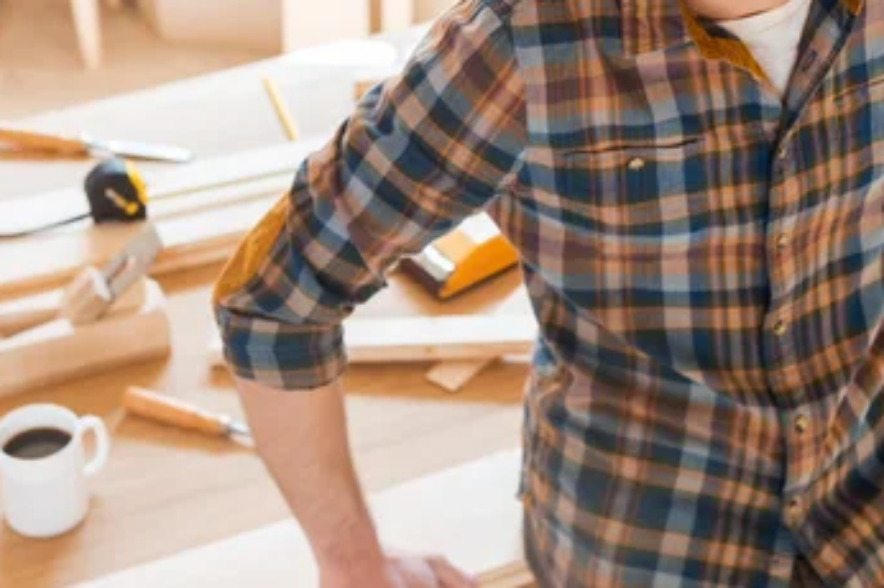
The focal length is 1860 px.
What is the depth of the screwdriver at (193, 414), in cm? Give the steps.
Edges: (122, 397), (249, 434)
Real size across the view: about 13.5 cm
Size in the image = sqrt((249 - 122)^2 + (434 - 397)^2) = 132 px
Depth = focal length * real size / size in the image = 1860 * 13.5 / 132 = 190.2 cm
